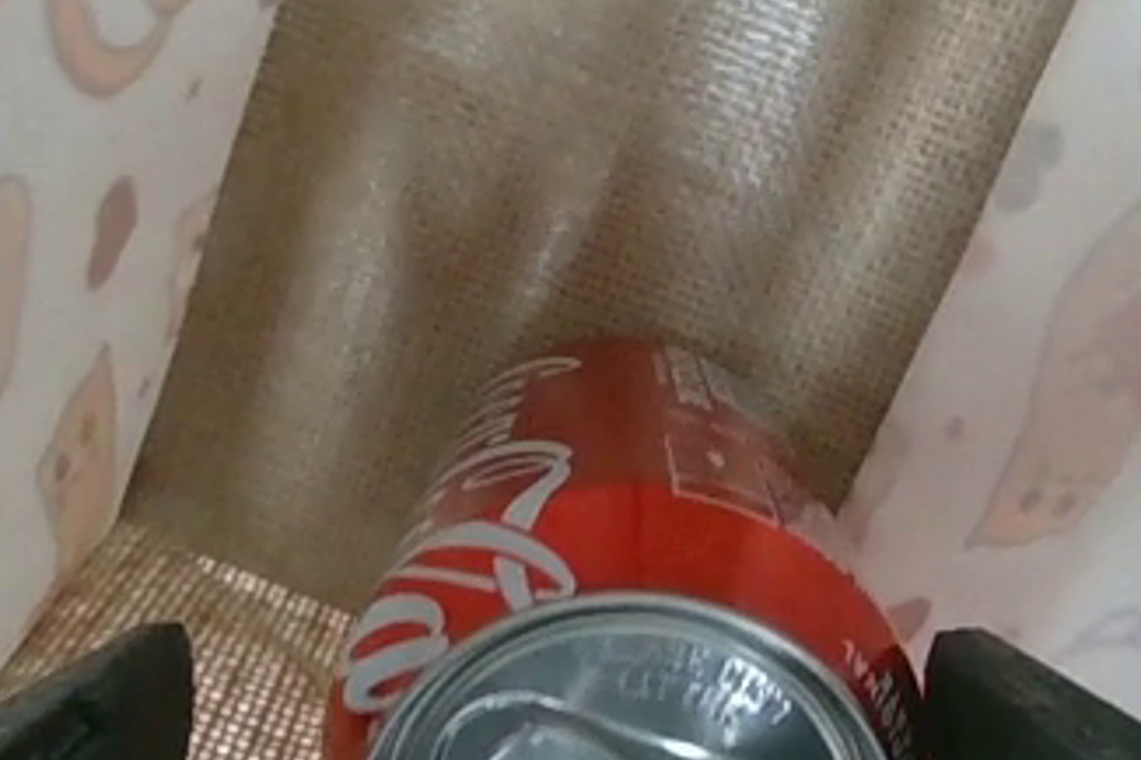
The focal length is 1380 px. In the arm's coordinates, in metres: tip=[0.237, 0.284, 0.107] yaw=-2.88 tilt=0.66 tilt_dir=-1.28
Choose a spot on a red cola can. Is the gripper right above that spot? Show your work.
Red cola can: at (635, 758)
Where the gripper would land: (560, 645)
Gap right in the image ≈ 0.008 m
Gap up in the image ≈ -0.003 m
Image right, in the arm's axes = (cos(yaw), sin(yaw)) = (cos(-2.88), sin(-2.88)) = (-0.966, -0.259)
Image up, in the arm's axes = (-sin(yaw), cos(yaw)) = (0.259, -0.966)
Move = gap right × image right + gap up × image up = 0.008 × (-0.966, -0.259) + (-0.003) × (0.259, -0.966) = (-0.009, 0.001) m
New position = tip + move = (0.237, 0.284) + (-0.009, 0.001) = (0.228, 0.285) m
Length of the move = √((-0.009)² + 0.001²) = 0.009 m
Lined up (within 0.02 m)? 0.009 < 0.02, so yes
